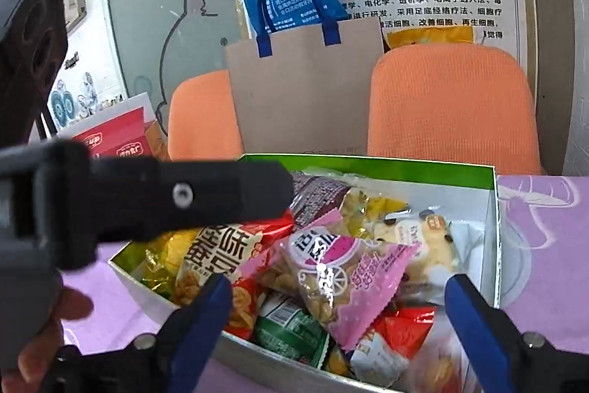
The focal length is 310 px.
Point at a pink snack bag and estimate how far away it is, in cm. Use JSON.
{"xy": [345, 279], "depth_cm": 14.4}
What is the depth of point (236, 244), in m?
0.182
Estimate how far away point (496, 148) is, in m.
0.524
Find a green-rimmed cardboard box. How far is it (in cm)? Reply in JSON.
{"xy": [459, 190], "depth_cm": 25.0}
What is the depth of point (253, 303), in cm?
16.0
